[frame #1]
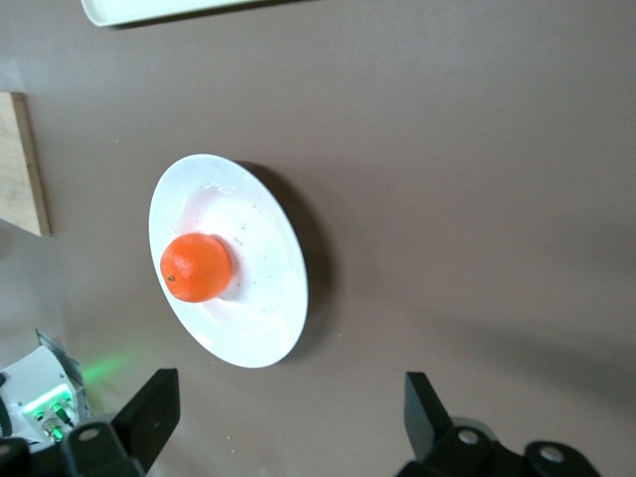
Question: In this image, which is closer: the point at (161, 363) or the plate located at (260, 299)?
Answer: The plate located at (260, 299) is the nearer one.

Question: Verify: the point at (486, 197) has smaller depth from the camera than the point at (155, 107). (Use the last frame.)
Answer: yes

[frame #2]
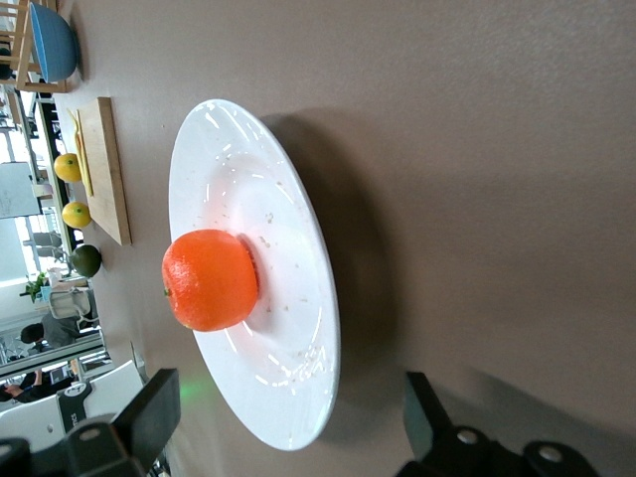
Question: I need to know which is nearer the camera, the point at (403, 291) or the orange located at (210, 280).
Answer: Pretty sure it's the point at (403, 291).

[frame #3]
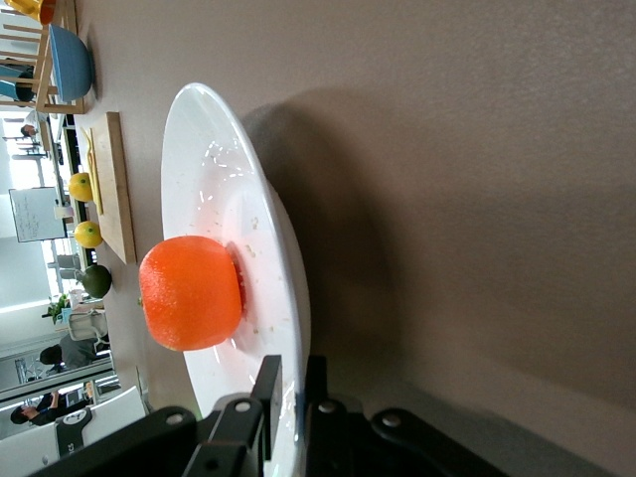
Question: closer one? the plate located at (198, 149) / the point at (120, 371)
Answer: Should be the plate located at (198, 149).

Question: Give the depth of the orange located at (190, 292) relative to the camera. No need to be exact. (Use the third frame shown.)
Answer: 21cm from the camera.

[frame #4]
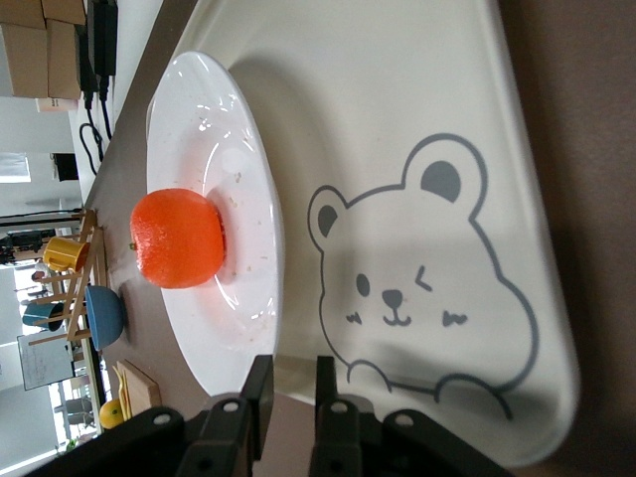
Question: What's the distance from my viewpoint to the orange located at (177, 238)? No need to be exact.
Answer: Its depth is about 26cm.

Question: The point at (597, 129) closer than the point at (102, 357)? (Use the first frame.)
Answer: yes

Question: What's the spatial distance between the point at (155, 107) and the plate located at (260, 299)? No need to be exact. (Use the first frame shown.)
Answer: That's roughly 25cm.

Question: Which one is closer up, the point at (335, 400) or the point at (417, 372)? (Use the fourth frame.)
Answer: Closer: the point at (335, 400)

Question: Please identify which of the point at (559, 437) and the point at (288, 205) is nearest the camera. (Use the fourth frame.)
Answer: That's the point at (559, 437).

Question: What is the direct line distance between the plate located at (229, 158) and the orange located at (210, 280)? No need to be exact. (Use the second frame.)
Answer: About 8cm.

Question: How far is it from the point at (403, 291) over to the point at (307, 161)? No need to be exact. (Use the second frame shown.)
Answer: I get 9cm.

